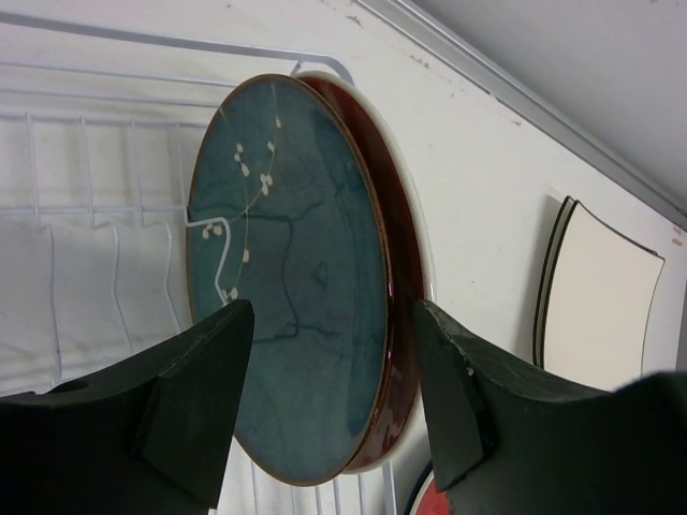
What's the depth to the spot at (x=532, y=480)? Round it.
Answer:
6 cm
What's the depth to the spot at (x=505, y=34)? Round it.
Answer:
48 cm
What's the depth to the spot at (x=414, y=26)? Round it.
Answer:
44 cm
What's the depth to the spot at (x=340, y=28)? Round it.
Answer:
39 cm
What's the depth to the spot at (x=154, y=32)? Round it.
Answer:
31 cm
What's the depth to the spot at (x=493, y=484)? Round it.
Answer:
7 cm
Find the depth of the spot at (x=480, y=422). Round it.
Answer:
7 cm
What is the distance between the spot at (x=532, y=480) and the spot at (x=340, y=28), measured point to point? Round it.
Answer:
42 cm
